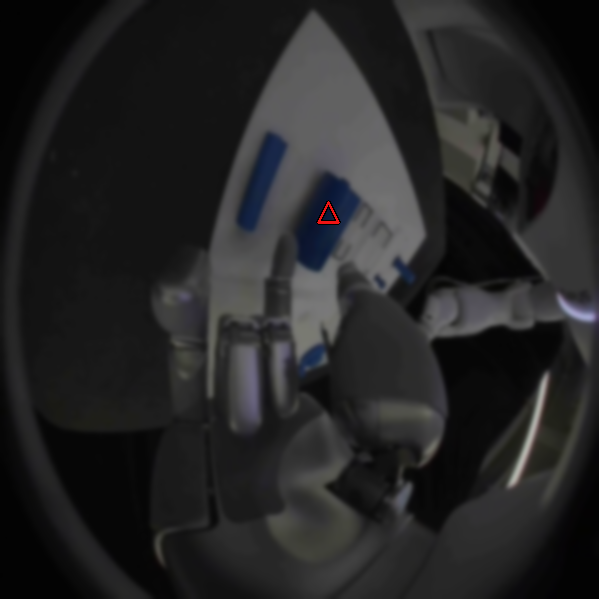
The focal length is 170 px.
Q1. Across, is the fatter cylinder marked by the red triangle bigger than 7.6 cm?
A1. No.

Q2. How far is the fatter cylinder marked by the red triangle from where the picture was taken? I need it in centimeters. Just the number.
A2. 11.3

